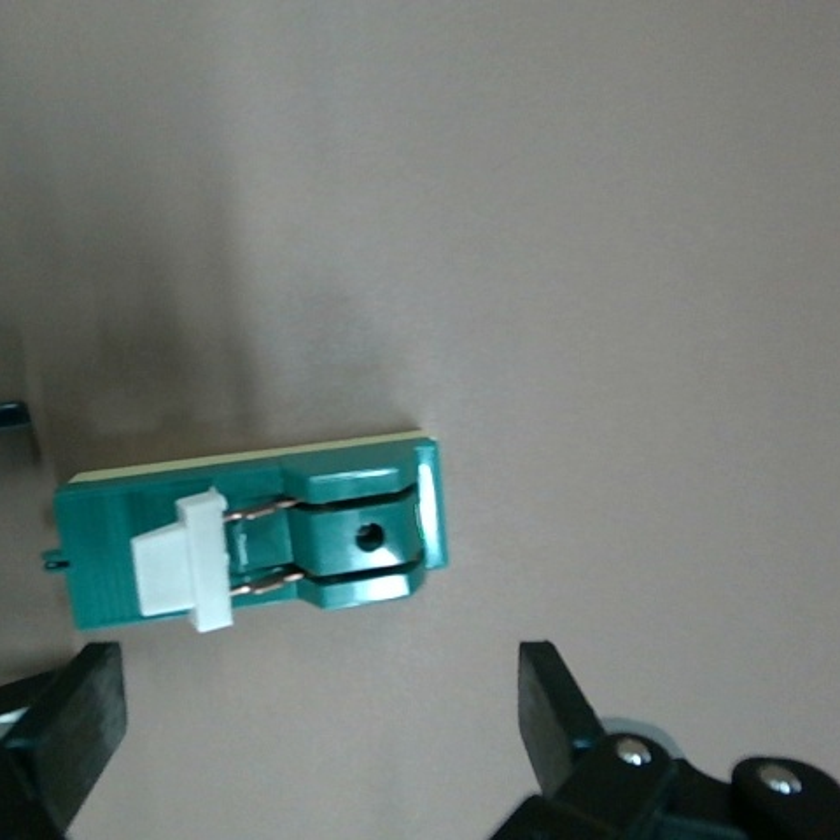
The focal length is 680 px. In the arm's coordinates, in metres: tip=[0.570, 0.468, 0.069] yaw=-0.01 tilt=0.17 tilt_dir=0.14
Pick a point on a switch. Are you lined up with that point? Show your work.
Switch: at (252, 534)
Where the gripper would land: (305, 610)
Error right in the picture ≈ -0.015 m
Error up in the picture ≈ 0.023 m
Picture right, in the arm's axes = (cos(yaw), sin(yaw)) = (cos(-0.01), sin(-0.01)) = (1.000, -0.010)
Picture up, in the arm's axes = (-sin(yaw), cos(yaw)) = (0.010, 1.000)
Move = error right × picture right + error up × picture up = -0.015 × (1.000, -0.010) + 0.023 × (0.010, 1.000) = (-0.015, 0.023) m
Goal = tip + move = (0.570, 0.468) + (-0.015, 0.023) = (0.555, 0.491) m
Length of the move = √((-0.015)² + 0.023²) = 0.027 m
Lined up (within 0.02 m)? 0.027 ≥ 0.02, so no
